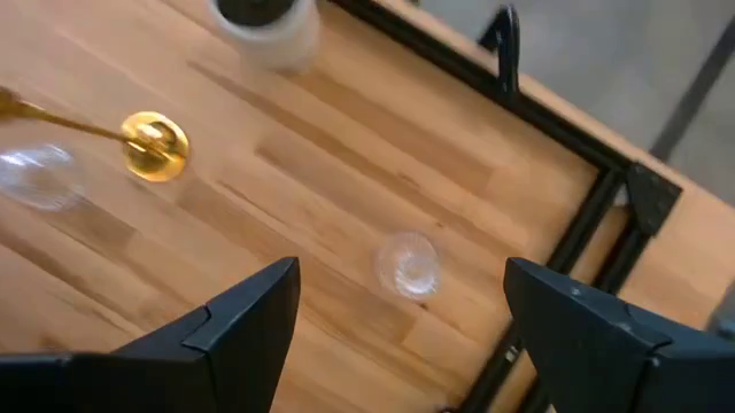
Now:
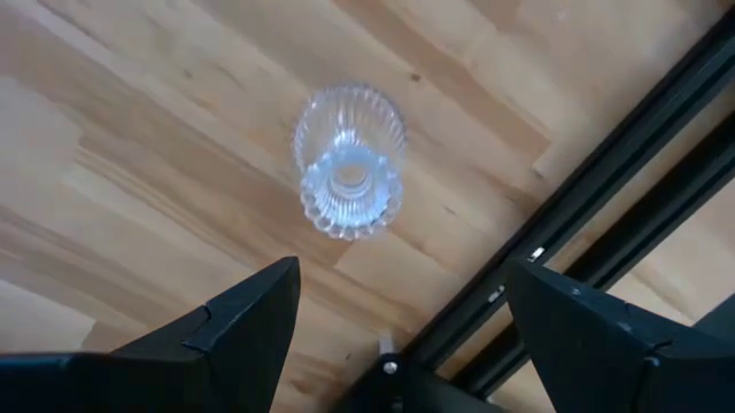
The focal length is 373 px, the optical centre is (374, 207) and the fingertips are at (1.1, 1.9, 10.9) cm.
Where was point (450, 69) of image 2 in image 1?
[458, 220]
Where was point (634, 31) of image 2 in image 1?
[550, 193]
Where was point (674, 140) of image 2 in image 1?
[590, 247]
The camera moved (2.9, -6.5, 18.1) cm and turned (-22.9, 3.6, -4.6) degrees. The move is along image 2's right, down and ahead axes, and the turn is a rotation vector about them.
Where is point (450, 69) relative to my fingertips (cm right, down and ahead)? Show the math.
Match in image 1: (458, 220)
Lens distortion: small
Without the rotation = (458, 220) rotated by (22.9, -3.6, 4.6) degrees = (443, 72)
Disparity in x = 443 - 450 = -7 px, too small to triangulate
Estimated depth ≈ 22.6 cm
Right of the camera = (x - centre x) × depth / focal length = (450 - 374) × 22.6 / 373 = 4.6 cm
Down from the camera = (y - centre y) × depth / focal length = (69 - 207) × 22.6 / 373 = -8.4 cm
Offset = (right, down, depth) - fingertips = (4.6, -8.4, 22.6) - (1.1, 1.9, 10.9) = (3.5, -10.3, 11.7) cm
Between the fingers? no
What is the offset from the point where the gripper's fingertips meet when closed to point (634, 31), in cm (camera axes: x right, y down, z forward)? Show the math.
Match in image 1: (550, 193)
Lens distortion: small
Without the rotation = (550, 193) rotated by (22.9, -3.6, 4.6) degrees = (543, 51)
Disparity in x = 543 - 634 = -91 px
Pixels from centre = 543 - 374 = 169 px
Depth = (focal length × move right - pixels from centre × move ahead) / disparity = (373 × 2.9 - 169 × 18.1) / (-91) = (1081.7 - 3058.9) / (-91) = -1977.2 / (-91) = 21.7 cm
Right of the camera ≈ 15.3 cm
Down from the camera ≈ -10.5 cm
Offset = (right, down, depth) - fingertips = (15.3, -10.5, 21.7) - (1.1, 1.9, 10.9) = (14.2, -12.4, 10.8) cm
Between the fingers? no
